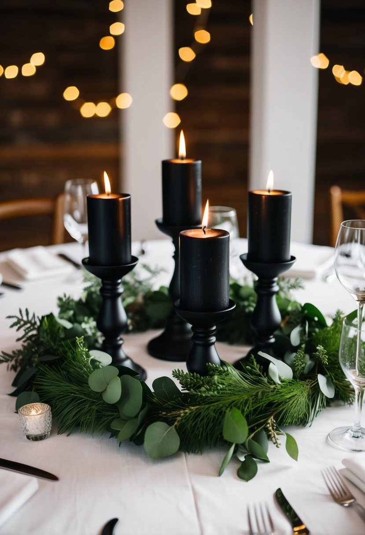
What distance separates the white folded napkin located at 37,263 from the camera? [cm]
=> 197.1cm, roughly.
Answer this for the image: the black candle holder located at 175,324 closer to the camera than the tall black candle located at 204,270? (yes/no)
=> no
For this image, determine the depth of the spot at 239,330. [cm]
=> Around 155.5cm.
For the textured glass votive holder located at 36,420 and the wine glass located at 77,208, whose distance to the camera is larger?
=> The farther one is the wine glass.
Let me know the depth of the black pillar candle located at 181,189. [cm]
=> It's roughly 147.4cm from the lens.
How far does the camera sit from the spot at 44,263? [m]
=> Around 1.970m.
